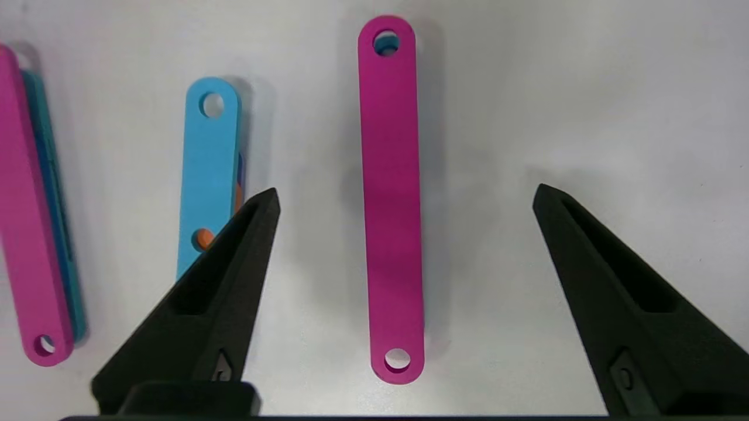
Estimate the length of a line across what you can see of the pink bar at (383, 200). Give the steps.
Real size ~ 1.9 cm
Endpoints: (364, 201), (419, 199)
Size in pixels = sqrt((419 - 364)**2 + (201 - 199)**2) = 55 px
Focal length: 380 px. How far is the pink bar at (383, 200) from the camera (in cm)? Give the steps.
Depth = focal length * real size / size in pixels = 380 * 1.9 / 55 = 13.1 cm
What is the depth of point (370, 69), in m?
0.131
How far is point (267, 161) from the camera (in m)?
0.149
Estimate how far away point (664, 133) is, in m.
0.134
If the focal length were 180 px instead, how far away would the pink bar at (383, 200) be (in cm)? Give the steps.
Depth = focal length * real size / size in pixels = 180 * 1.9 / 55 = 6.2 cm
